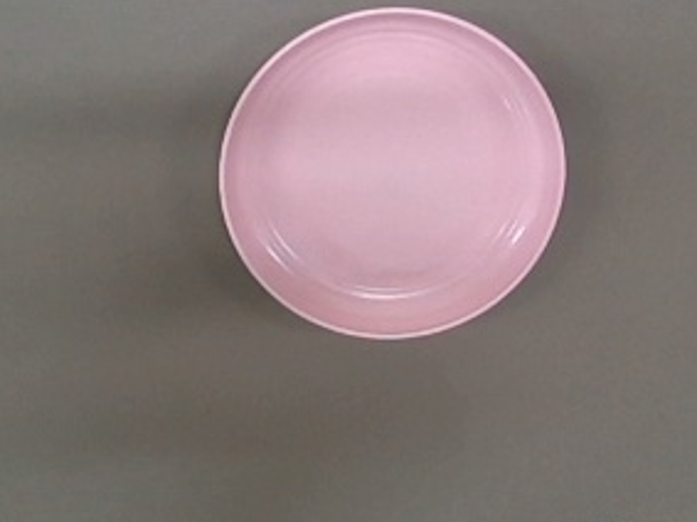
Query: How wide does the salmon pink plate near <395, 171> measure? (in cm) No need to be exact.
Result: Around 20cm across.
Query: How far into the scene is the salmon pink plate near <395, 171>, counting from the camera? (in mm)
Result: 568mm from the camera.
